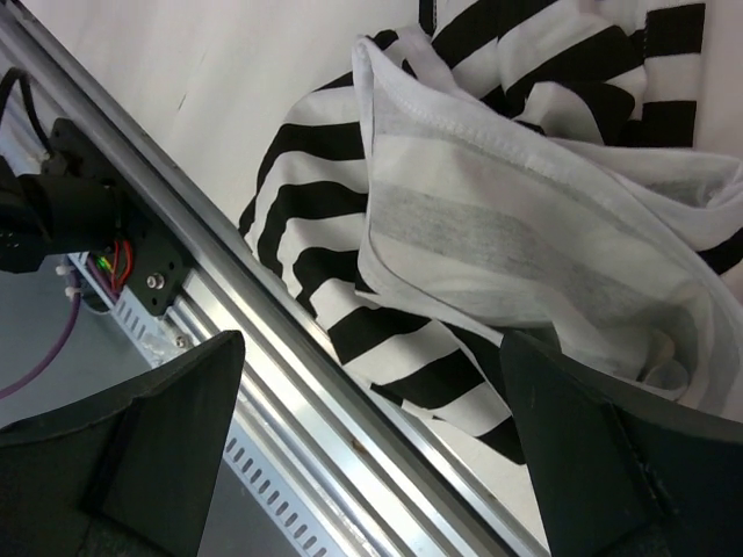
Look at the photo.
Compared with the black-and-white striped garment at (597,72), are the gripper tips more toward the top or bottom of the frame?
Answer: Bottom.
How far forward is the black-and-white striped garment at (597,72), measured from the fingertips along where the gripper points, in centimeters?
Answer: 10.3 cm.
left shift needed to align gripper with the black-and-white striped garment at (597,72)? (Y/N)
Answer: N.
